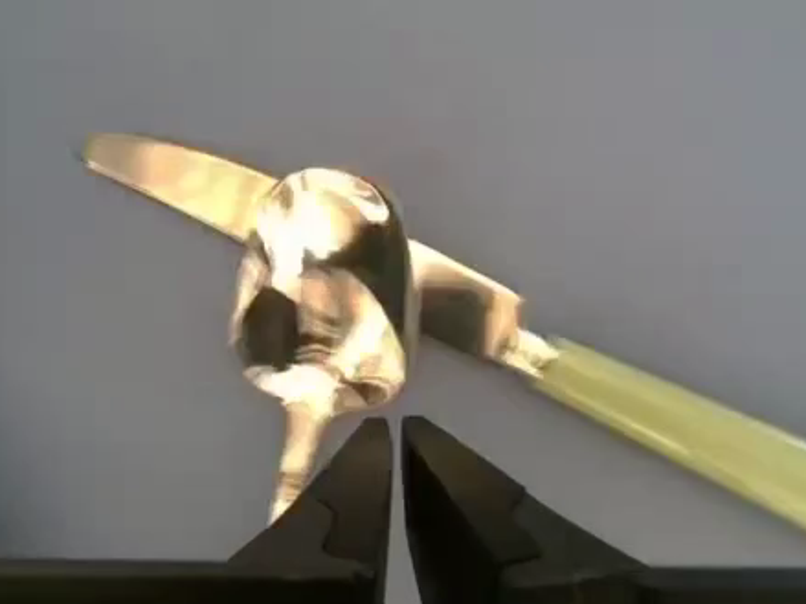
The pale-green-handled knife at (625, 413) sits on which side of the fingers, left or right?
Answer: Right
Give me the in-plane correction for aiming the gripper at the shiny silver spoon at (322, 314).
Answer: Left: 1.3 cm; up: 1.8 cm
How far ahead of the fingertips is the pale-green-handled knife at (625, 413), measured along the gripper's pointing direction?
Answer: 3.1 cm
